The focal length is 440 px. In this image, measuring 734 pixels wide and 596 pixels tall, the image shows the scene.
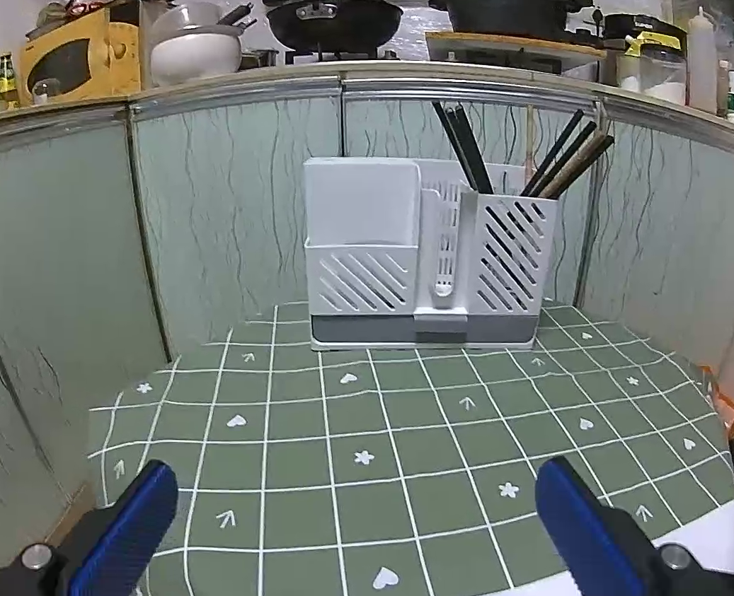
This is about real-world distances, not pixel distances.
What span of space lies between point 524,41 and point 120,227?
0.919m

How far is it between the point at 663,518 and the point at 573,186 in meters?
0.604

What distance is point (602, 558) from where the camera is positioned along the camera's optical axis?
0.218 feet

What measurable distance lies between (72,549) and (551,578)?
25.1cm

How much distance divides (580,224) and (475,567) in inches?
26.14

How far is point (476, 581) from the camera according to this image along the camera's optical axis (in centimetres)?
20.7

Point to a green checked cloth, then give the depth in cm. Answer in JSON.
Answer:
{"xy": [411, 457], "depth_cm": 30.1}

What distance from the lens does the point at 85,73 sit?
85.9cm

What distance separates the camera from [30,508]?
20.05 inches

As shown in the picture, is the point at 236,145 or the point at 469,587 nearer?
the point at 469,587

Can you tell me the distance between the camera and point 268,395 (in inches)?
14.60

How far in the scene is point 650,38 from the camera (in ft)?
2.466

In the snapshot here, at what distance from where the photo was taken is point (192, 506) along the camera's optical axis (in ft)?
0.819

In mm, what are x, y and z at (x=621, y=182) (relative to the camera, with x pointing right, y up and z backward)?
(451, 217, -662)

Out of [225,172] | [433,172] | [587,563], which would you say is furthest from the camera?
[225,172]

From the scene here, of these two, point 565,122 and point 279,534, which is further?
point 565,122

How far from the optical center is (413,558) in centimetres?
22.5

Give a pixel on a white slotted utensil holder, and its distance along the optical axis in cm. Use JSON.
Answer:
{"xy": [429, 263], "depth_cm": 41.1}

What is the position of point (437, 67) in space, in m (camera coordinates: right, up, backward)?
(0.121, 0.395, -0.661)
